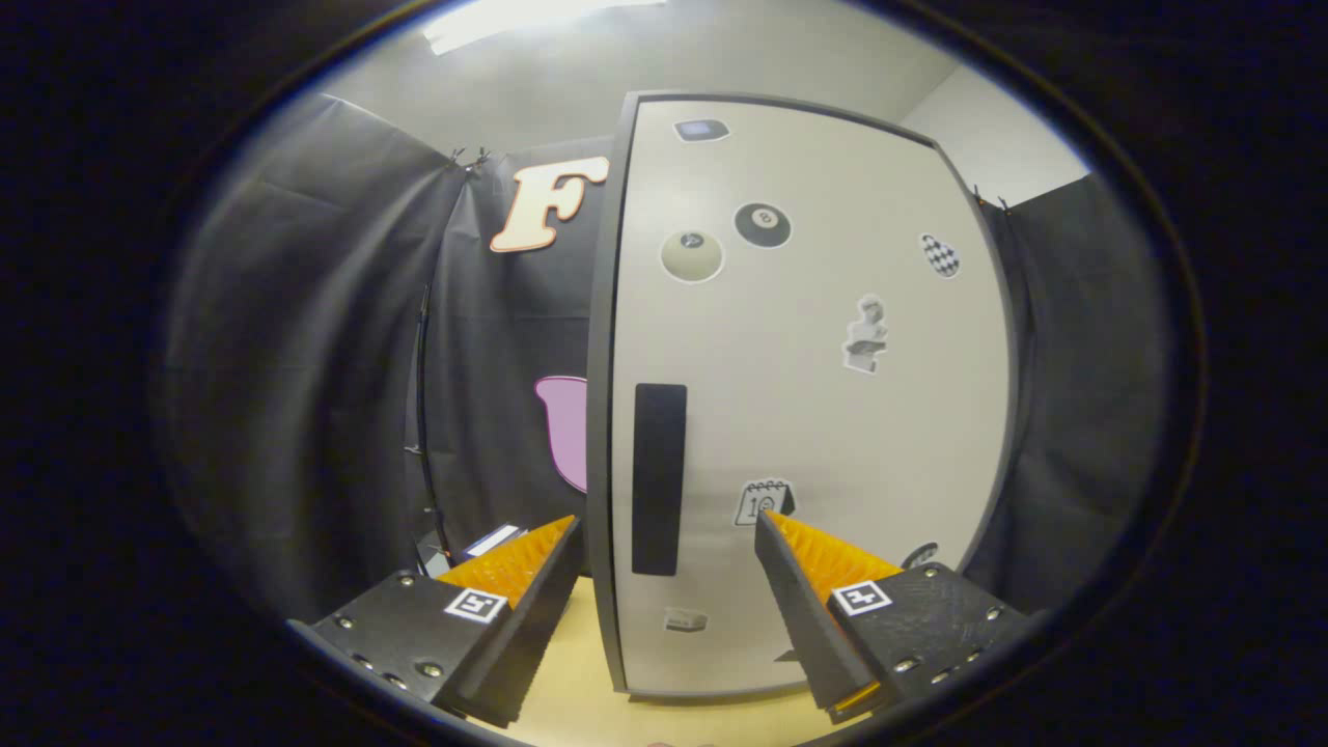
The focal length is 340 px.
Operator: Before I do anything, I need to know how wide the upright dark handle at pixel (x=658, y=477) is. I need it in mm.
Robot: 33 millimeters
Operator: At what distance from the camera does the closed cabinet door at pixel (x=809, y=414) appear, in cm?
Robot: 20.9 centimeters
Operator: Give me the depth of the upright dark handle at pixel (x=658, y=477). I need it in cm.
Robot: 21.4 centimeters
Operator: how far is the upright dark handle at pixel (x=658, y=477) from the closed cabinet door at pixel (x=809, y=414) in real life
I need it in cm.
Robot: 11.0 centimeters
